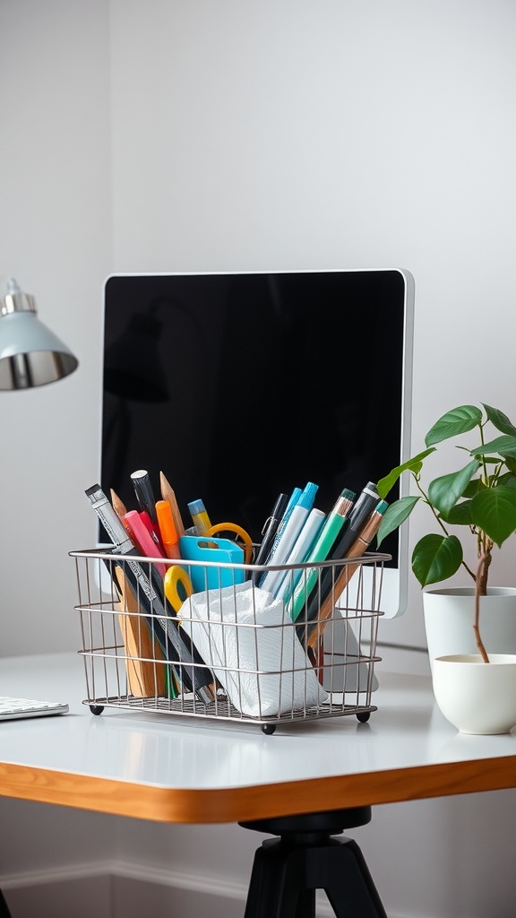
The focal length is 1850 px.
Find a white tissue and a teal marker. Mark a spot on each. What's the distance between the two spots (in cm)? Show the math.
White tissue: at (253, 649), depth ≈ 190.9 cm
Teal marker: at (319, 553), depth ≈ 197.9 cm
Gap in the image plane ≈ 11.8 cm
Depth gap = 197.9 - 190.9 = 7.0 cm
Straight-line distance = √(gap in the image plane² + depth gap²) = √(11.8² + 7.0²) = 13.7 cm
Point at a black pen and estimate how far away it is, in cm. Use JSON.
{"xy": [341, 549], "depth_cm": 200.7}
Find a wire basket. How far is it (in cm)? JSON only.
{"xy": [229, 637], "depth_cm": 192.4}
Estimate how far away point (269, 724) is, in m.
1.90
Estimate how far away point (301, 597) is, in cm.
196.7
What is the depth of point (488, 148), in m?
2.49
